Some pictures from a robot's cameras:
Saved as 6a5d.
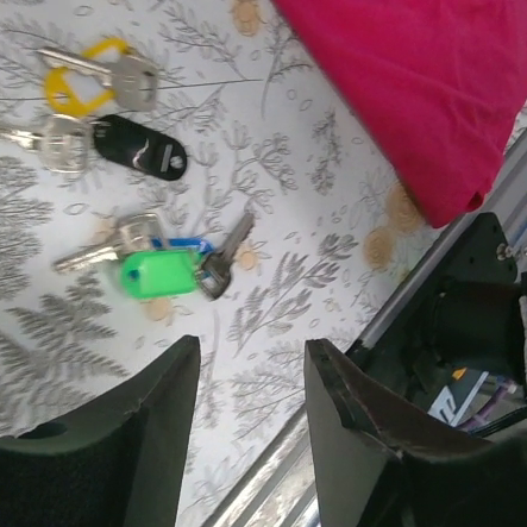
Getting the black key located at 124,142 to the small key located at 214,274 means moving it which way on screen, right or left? right
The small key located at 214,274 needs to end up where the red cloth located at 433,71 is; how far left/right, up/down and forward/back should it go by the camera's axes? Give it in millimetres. right 142 mm, up 141 mm, forward 68 mm
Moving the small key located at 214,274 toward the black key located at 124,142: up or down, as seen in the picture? up
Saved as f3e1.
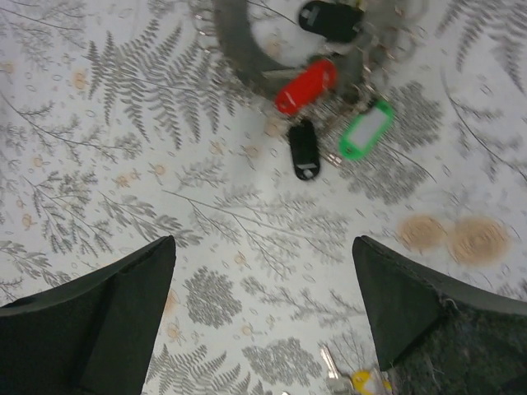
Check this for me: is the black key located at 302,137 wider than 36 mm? no
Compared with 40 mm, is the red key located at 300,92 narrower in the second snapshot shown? yes
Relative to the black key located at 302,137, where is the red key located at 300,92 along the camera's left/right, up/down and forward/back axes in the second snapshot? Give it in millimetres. left 3 mm, up 29 mm, back 19 mm
